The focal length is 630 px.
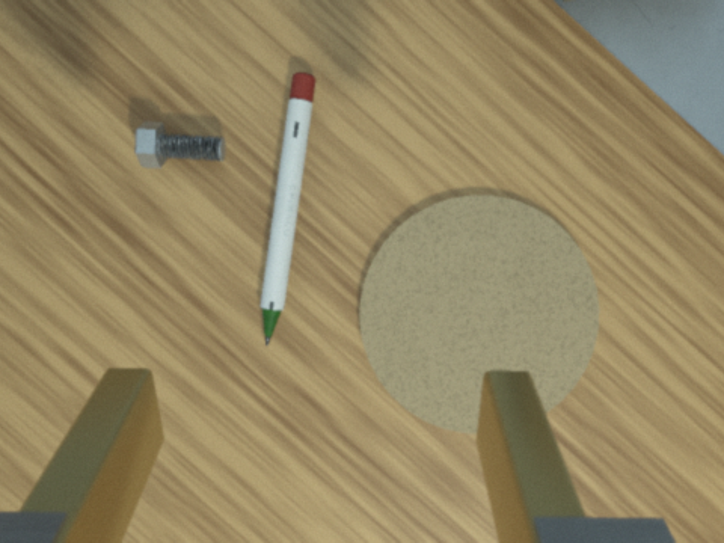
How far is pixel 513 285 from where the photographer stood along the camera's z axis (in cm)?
24.9

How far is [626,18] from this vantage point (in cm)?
25.2

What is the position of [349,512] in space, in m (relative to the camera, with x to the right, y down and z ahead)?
(-0.005, 0.098, 0.256)

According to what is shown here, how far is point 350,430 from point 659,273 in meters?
0.140

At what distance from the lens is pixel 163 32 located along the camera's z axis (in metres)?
0.250

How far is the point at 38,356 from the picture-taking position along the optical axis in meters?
0.253

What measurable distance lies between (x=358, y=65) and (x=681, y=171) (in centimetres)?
13.6

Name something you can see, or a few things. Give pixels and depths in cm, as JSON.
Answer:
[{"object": "pen", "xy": [287, 199], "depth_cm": 24.2}, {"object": "bolt", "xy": [174, 147], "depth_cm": 23.9}, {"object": "coaster", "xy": [477, 306], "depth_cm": 24.9}]

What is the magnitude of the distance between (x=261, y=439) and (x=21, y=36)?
0.188 m

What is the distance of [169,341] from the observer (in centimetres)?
25.3

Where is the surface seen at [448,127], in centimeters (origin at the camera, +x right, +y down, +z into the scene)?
(3.5, -5.8, 25.1)

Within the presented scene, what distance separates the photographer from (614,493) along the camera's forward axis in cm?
25.6

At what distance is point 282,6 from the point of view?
24.9 cm

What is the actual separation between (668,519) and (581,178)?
143 mm

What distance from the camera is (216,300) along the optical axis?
25.3cm
